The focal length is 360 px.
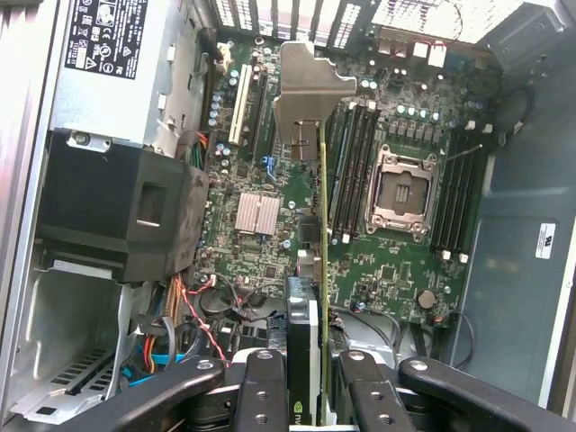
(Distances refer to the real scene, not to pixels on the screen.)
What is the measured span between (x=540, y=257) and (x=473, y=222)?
0.110 metres

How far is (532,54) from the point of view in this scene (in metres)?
0.320

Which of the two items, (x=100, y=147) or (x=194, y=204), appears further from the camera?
(x=194, y=204)

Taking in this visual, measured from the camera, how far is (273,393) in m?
0.084

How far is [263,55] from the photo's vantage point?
0.396 m

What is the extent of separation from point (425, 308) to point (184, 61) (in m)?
0.358

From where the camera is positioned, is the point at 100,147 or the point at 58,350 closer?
the point at 100,147

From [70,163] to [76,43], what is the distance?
0.278 ft

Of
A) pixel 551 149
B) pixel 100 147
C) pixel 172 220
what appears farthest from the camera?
pixel 551 149

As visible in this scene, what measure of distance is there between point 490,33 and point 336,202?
22.4 cm

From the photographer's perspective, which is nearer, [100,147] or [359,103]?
[100,147]

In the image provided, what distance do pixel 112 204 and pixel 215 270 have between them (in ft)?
0.555

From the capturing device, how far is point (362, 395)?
0.273ft

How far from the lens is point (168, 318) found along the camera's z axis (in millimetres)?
282

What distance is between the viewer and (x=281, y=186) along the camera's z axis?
1.313 feet

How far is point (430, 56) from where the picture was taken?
37.3cm

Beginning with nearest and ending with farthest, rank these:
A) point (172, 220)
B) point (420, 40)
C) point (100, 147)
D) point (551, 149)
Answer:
point (100, 147) → point (172, 220) → point (551, 149) → point (420, 40)

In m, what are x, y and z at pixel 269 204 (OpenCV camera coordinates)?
(-0.020, -0.017, 0.393)

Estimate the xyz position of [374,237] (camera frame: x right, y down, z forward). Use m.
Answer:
(0.100, 0.019, 0.404)

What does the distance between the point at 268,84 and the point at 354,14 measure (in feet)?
0.384

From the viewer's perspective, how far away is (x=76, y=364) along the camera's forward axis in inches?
13.72

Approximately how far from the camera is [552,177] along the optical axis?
30.4 cm

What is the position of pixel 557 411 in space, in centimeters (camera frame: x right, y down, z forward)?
(20.1, 14.3, 26.1)
